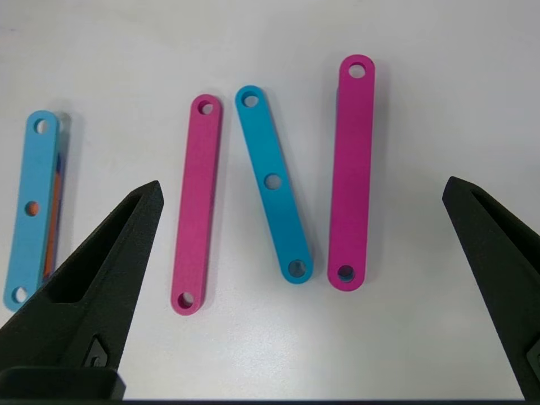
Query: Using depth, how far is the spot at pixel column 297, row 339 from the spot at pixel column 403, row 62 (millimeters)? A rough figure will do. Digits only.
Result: 171
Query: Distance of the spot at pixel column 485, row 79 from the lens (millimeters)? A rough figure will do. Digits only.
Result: 209
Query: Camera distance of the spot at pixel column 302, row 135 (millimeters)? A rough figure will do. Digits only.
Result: 216
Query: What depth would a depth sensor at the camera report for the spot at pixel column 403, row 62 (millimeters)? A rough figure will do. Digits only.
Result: 215
